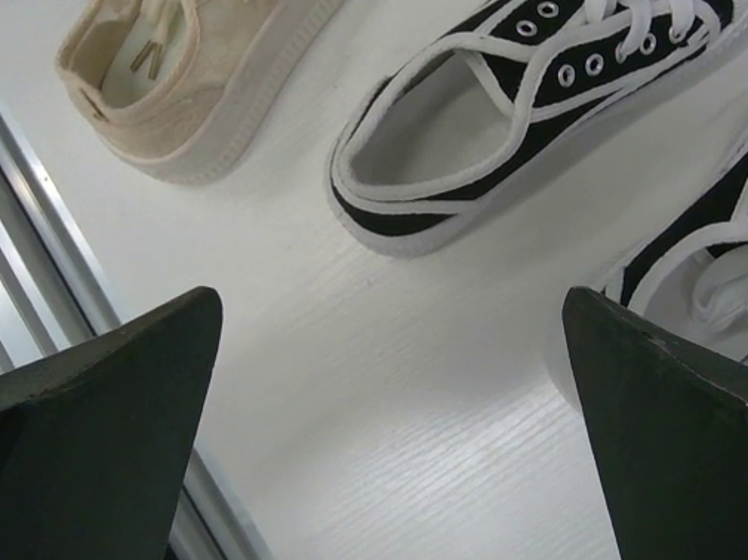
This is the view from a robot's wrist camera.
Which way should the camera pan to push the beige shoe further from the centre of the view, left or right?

right

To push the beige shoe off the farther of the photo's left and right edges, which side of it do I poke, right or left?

left

